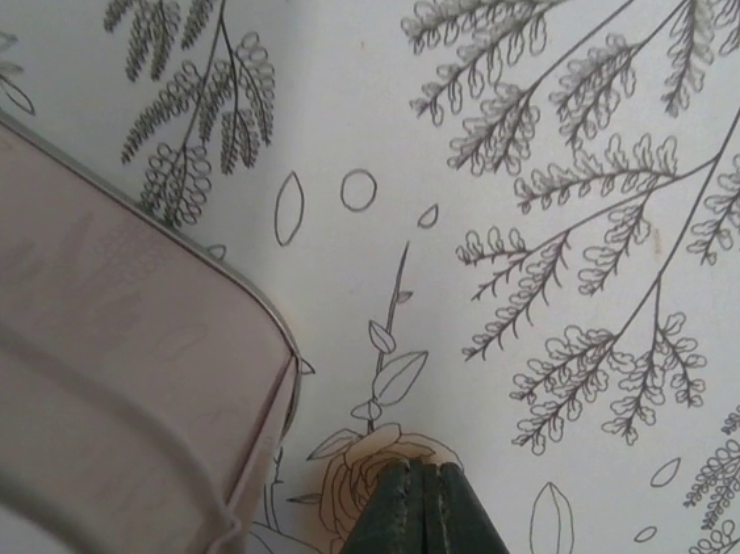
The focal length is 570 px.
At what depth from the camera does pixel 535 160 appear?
0.088m

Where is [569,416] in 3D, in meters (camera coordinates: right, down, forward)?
(0.035, 0.025, 0.097)

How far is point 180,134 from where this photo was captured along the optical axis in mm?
88

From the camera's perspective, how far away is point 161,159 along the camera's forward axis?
89mm

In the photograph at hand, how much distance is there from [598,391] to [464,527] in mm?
42

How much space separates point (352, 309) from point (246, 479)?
0.035m

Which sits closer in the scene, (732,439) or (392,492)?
(392,492)

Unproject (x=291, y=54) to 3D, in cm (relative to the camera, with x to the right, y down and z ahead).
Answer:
(-1.1, -3.3, 8.5)

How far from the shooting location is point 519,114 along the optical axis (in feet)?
0.284

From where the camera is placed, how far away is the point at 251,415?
0.096 m

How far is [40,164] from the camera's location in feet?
0.294

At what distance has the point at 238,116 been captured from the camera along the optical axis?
0.087 metres

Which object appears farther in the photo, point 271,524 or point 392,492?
point 271,524

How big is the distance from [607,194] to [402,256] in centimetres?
3.4

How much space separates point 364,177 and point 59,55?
47 mm

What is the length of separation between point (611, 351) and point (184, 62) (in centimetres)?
8.2

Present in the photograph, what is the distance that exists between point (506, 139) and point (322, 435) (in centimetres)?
5.8

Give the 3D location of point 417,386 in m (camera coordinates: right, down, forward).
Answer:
(0.008, 0.019, 0.096)

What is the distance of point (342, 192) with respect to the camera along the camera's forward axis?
0.089 meters

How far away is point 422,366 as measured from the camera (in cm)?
9.6
